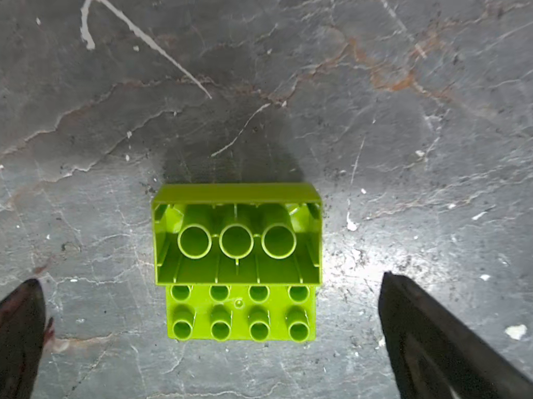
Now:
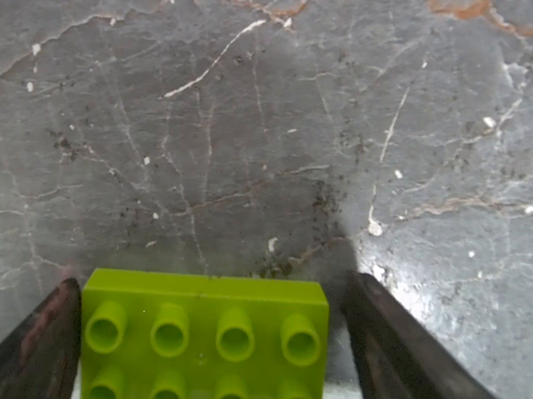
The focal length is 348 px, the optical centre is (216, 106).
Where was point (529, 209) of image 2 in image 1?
[451, 206]
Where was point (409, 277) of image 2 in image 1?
[376, 255]
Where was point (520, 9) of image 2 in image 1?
[433, 81]
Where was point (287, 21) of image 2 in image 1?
[283, 103]
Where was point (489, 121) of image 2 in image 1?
[419, 152]
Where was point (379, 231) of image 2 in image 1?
[354, 227]
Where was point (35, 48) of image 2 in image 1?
[129, 134]
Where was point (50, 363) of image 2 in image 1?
on the gripper
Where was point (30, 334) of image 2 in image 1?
on the gripper
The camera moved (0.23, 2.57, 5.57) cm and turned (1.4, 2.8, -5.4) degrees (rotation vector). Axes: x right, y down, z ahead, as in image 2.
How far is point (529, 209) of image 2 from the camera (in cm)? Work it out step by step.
In image 1: (451, 206)
Lens distortion: small, but non-square pixels can throw off triangulation
Estimated depth ~ 9.5 cm
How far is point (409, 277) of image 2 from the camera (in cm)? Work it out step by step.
In image 1: (376, 255)
Lens distortion: small, but non-square pixels can throw off triangulation
Estimated depth ~ 9.7 cm
